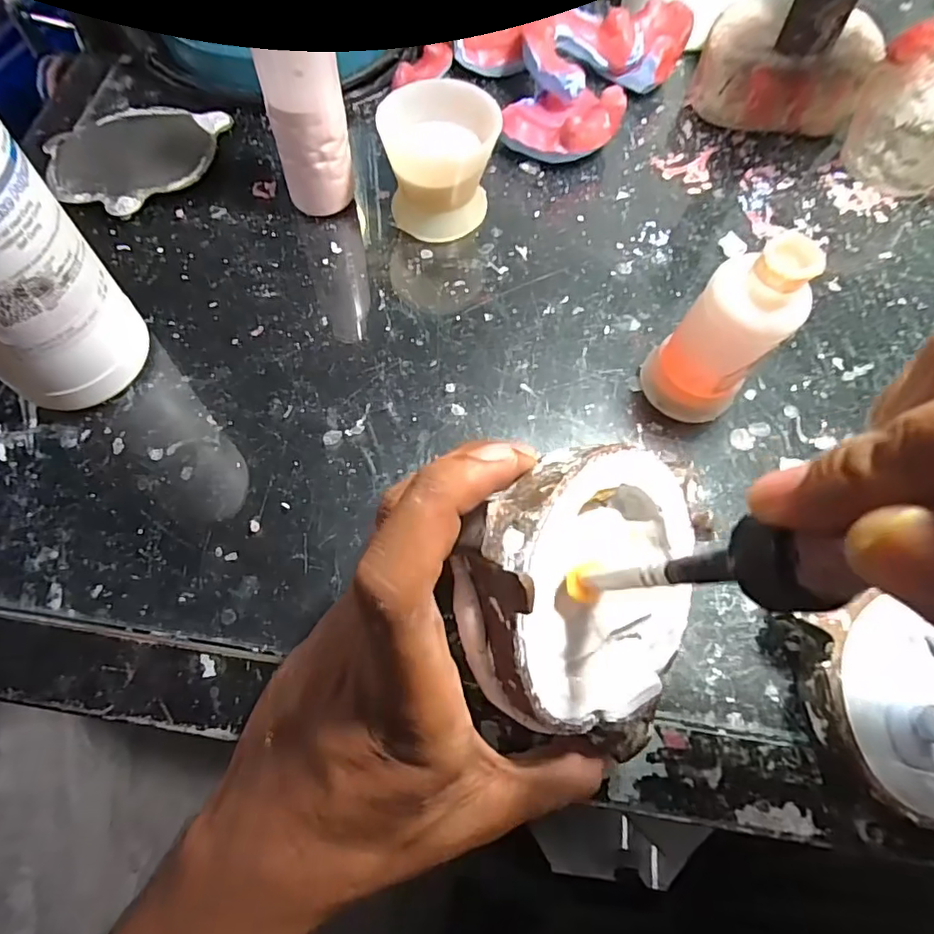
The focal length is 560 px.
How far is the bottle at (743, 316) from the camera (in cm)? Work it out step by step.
Edges: (812, 240), (657, 411)
Actual size: about 9.7 cm
Size in pixels = sqrt((812 - 657)^2 + (411 - 240)^2) = 231 px
Depth = focal length * actual size / size in pixels = 560 * 9.7 / 231 = 23.5 cm
